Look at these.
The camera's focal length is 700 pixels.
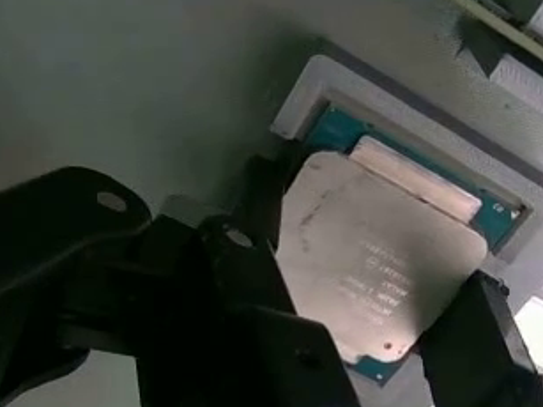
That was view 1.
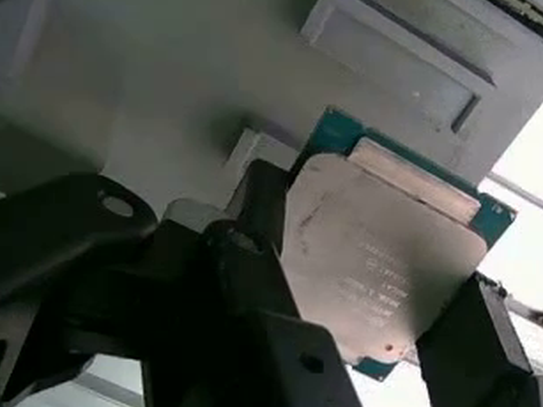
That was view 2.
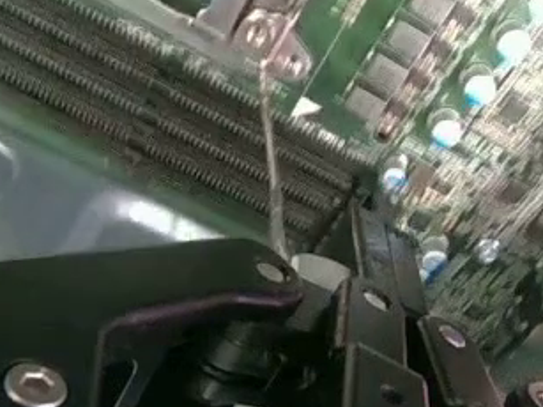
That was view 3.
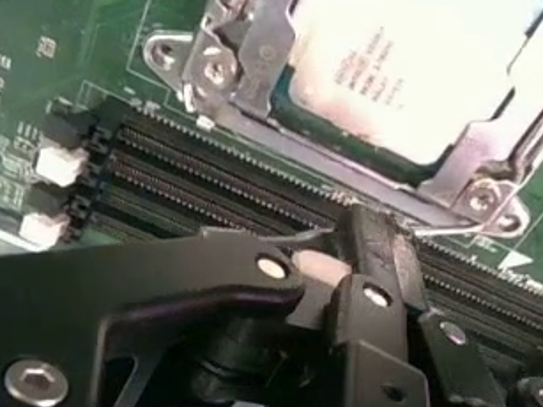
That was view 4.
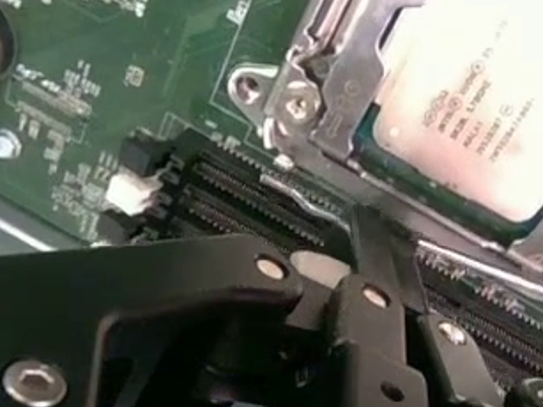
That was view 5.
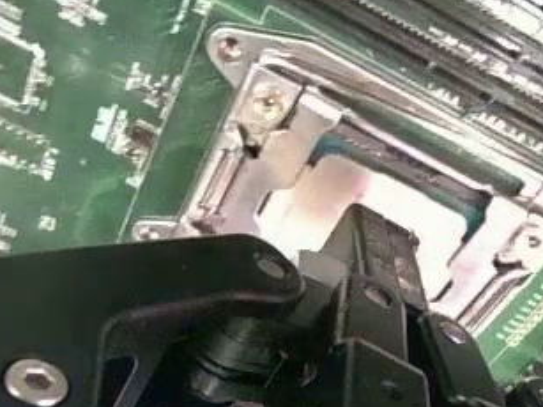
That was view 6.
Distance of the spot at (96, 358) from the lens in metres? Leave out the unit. 0.080
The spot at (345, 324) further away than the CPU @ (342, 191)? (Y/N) N
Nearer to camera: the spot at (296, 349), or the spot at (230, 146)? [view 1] spot at (296, 349)
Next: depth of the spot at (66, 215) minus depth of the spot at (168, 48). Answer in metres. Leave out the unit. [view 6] 0.029
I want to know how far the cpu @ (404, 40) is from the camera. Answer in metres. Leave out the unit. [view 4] 0.151
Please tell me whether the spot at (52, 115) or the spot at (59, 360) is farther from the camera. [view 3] spot at (52, 115)
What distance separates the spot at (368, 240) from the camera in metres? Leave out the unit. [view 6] 0.153
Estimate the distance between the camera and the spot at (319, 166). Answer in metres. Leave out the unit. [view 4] 0.177
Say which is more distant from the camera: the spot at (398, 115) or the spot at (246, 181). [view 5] spot at (246, 181)
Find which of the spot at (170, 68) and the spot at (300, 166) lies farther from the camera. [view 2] spot at (170, 68)
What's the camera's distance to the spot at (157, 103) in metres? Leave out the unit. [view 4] 0.176
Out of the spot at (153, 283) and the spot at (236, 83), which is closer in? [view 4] spot at (153, 283)
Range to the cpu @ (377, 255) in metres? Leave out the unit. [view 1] 0.146
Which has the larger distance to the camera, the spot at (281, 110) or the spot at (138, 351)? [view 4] spot at (281, 110)
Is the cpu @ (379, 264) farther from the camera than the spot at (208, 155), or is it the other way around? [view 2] spot at (208, 155)
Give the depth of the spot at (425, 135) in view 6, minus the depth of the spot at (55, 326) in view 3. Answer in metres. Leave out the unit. 0.076
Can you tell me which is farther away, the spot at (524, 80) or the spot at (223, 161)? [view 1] spot at (223, 161)
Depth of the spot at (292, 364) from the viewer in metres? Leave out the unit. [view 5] 0.115
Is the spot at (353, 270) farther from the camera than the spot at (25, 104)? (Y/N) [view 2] N
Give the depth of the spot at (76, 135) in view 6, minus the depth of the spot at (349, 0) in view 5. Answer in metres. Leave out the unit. 0.036
